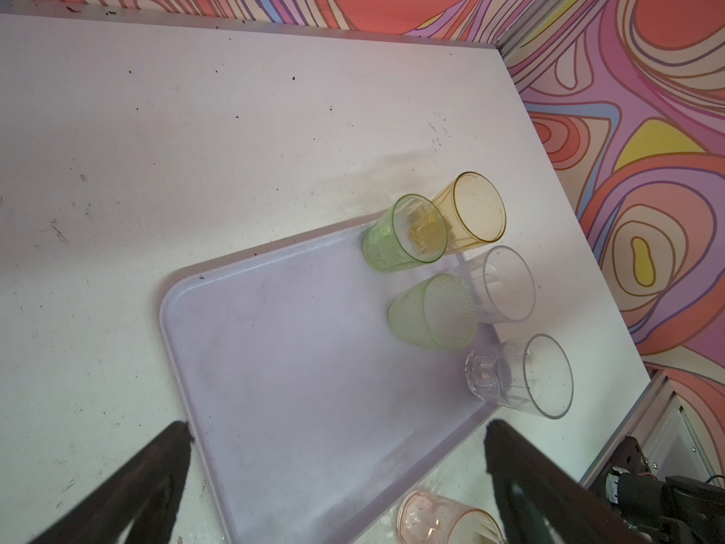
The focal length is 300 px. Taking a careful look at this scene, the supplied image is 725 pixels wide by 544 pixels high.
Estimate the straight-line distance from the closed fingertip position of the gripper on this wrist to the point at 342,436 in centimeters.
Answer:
24.5

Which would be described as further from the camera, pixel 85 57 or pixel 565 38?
pixel 565 38

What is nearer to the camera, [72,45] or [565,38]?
[72,45]

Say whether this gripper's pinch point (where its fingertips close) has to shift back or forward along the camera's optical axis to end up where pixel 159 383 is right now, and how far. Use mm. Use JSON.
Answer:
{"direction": "forward", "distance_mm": 153}

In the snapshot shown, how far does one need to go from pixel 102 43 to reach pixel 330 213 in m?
0.286

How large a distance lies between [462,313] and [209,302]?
254 mm

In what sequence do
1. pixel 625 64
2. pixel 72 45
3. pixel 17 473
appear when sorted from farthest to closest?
1. pixel 625 64
2. pixel 72 45
3. pixel 17 473

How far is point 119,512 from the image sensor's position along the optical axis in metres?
0.063

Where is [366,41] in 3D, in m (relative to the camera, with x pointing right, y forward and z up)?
(0.005, 0.482, 0.344)

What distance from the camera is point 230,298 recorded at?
29.0 cm

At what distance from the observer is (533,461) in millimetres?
78

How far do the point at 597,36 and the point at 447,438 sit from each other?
2.386 ft

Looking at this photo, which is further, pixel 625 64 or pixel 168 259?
pixel 625 64

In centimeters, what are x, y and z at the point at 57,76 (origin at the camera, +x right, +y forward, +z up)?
(-28.9, 26.0, 17.3)

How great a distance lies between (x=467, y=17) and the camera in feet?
1.966

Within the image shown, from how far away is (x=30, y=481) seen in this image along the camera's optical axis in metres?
0.198

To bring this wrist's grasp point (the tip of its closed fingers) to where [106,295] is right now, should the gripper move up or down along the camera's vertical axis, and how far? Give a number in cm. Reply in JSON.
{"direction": "up", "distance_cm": 3.1}

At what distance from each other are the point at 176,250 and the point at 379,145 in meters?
0.301

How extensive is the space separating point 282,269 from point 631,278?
725 mm

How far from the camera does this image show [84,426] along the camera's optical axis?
218mm

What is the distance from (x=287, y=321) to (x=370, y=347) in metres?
0.103

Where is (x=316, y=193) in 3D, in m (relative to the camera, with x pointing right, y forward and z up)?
(-0.058, 0.370, 0.091)

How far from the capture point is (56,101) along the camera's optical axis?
255mm

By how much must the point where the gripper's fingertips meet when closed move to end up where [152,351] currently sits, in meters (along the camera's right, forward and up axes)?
(-0.175, 0.156, -0.015)

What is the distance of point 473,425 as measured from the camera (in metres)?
0.394

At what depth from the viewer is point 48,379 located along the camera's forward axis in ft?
0.700

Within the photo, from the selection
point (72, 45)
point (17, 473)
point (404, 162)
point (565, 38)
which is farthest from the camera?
point (565, 38)
